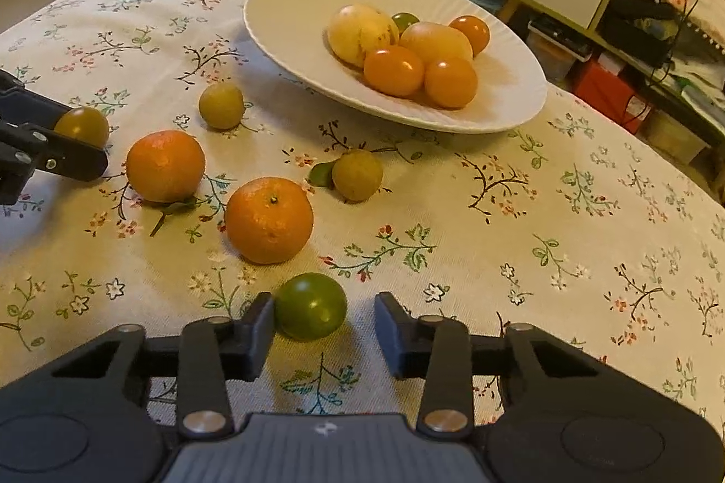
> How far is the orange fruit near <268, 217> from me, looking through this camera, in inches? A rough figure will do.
The depth is 6 in.
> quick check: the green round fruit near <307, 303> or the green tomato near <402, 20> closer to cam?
The green round fruit sits closer.
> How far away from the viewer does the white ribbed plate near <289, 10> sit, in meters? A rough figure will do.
It's 0.27 m away.
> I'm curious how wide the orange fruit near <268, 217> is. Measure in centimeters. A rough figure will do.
I'd say 4 cm.
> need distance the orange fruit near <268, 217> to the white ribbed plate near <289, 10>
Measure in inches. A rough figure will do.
Approximately 7 in.
